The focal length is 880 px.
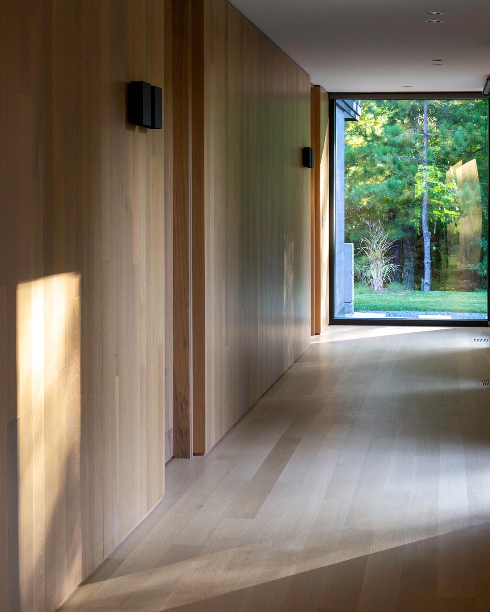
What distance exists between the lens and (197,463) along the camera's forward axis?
4682mm

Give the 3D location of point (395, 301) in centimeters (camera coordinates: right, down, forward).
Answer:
(174, -6, 1023)

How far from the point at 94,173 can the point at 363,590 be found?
1.74 m

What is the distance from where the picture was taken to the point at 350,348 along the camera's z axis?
28.0 ft

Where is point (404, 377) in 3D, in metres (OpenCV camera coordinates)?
(1.26, 0.56, 7.00)

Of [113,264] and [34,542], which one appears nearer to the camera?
[34,542]

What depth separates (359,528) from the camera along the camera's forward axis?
365 cm

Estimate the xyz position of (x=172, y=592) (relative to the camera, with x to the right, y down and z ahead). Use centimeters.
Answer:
(-25, 98, 305)

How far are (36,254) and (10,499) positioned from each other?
72 cm

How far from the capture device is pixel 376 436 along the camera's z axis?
5162 mm

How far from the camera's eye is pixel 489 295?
9888 millimetres

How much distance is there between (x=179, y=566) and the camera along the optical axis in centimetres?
327

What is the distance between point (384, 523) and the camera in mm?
3710

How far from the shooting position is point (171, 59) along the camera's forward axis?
465cm

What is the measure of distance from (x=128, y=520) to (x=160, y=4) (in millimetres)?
2239

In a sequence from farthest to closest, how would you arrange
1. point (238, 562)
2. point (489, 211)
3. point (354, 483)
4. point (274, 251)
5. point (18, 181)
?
point (489, 211), point (274, 251), point (354, 483), point (238, 562), point (18, 181)

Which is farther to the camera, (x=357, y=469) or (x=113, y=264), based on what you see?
(x=357, y=469)

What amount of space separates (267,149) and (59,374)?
391 centimetres

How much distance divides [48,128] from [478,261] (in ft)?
26.2

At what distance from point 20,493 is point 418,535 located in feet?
5.60

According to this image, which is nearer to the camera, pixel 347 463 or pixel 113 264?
pixel 113 264

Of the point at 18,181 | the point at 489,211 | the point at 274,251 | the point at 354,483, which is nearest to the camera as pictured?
the point at 18,181

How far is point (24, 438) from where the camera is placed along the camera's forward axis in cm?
265
